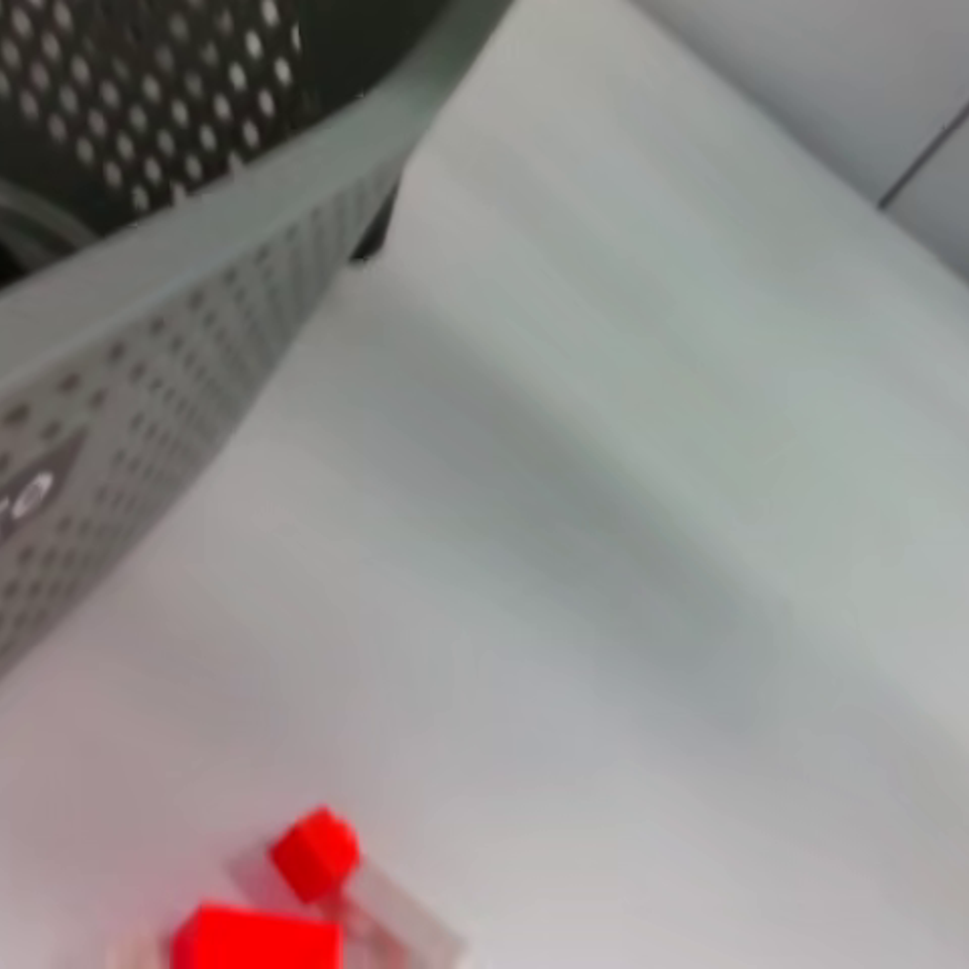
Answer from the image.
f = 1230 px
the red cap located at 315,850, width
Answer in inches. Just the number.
0.7
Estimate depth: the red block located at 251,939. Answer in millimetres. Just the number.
257
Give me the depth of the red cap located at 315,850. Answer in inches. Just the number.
10.9
